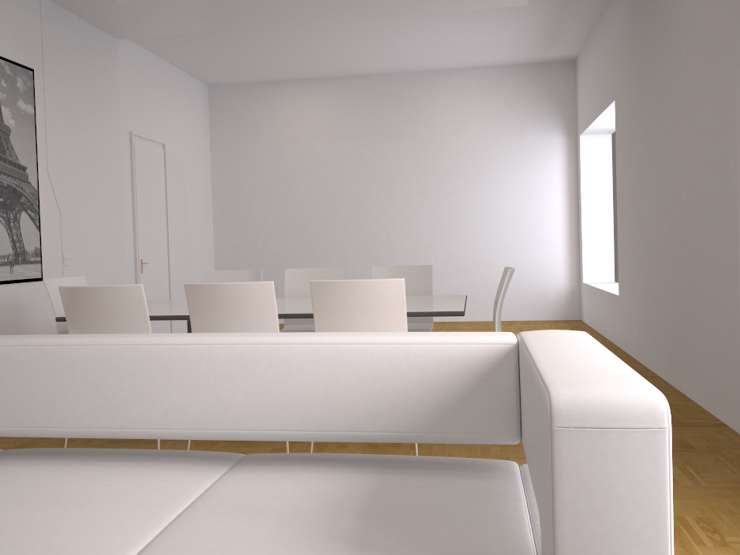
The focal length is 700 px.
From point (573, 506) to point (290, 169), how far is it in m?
9.25

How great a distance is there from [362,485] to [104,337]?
0.83 metres

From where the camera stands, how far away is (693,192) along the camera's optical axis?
4521 millimetres

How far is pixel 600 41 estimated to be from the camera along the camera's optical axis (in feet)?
24.7

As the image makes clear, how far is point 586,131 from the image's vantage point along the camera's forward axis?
29.0ft

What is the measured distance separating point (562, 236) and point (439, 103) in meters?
2.48

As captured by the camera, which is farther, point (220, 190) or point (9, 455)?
point (220, 190)

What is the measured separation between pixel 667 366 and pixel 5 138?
5373 millimetres

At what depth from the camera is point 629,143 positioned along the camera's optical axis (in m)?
6.30

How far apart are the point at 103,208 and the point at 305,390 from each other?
18.9 ft

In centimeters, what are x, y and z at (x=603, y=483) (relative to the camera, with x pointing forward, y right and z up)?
(107, 35, -31)

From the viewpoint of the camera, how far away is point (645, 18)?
18.4 ft

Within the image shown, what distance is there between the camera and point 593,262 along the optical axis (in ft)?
30.3

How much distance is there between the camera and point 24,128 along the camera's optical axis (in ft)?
18.5

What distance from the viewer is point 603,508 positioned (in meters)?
1.07

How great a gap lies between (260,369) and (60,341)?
0.58 metres

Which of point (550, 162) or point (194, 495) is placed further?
point (550, 162)

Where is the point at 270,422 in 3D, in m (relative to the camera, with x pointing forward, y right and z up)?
(1.78, -0.25, -0.37)

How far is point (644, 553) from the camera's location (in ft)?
3.50

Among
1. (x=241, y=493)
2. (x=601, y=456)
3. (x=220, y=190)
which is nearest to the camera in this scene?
(x=601, y=456)

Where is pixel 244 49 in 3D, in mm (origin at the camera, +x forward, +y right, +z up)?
(8344, -1514, 2747)

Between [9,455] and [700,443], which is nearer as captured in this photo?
[9,455]

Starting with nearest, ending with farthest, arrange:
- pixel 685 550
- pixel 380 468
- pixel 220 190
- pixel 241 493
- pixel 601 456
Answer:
pixel 601 456 < pixel 241 493 < pixel 380 468 < pixel 685 550 < pixel 220 190
